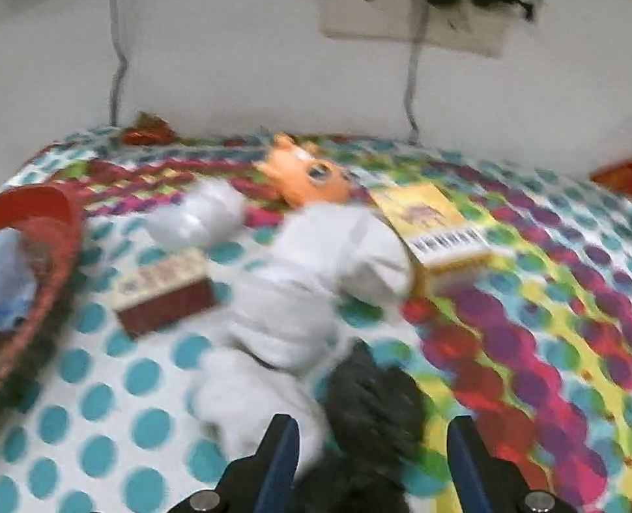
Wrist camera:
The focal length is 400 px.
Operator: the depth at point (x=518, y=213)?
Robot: Close to 31.2cm.
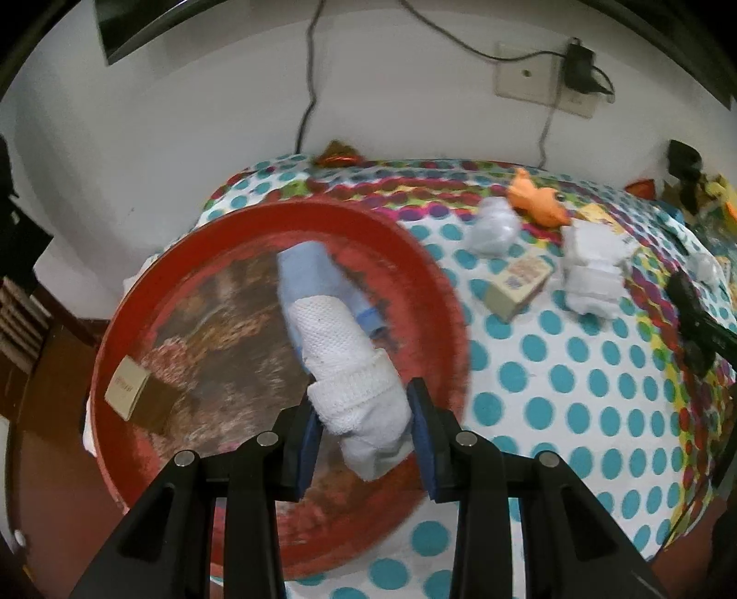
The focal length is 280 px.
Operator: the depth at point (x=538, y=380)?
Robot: Close to 18.0cm.
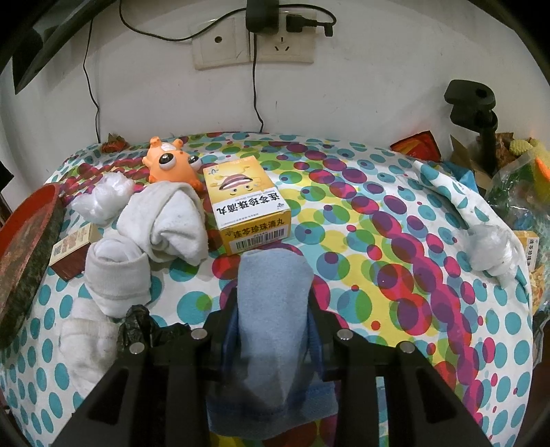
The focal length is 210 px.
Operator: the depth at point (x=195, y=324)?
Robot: Close to 12.0cm.
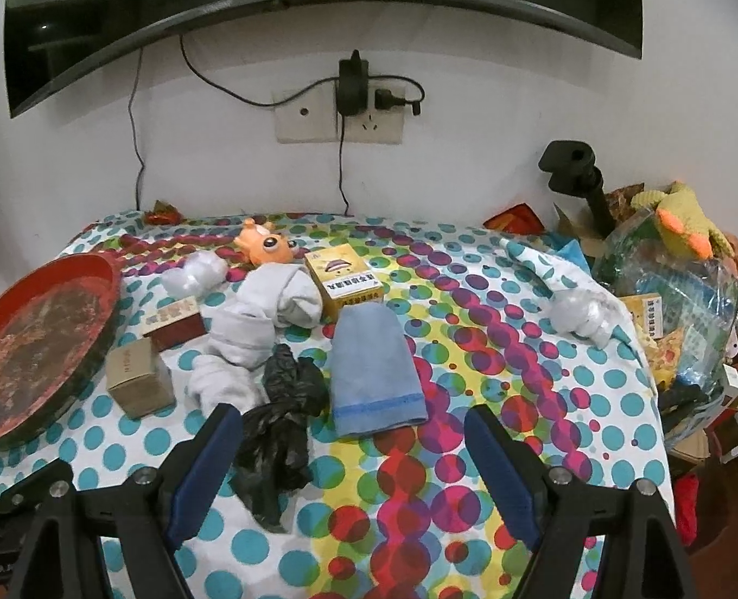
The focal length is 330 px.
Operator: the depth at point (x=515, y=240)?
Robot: Close to 45.0cm.
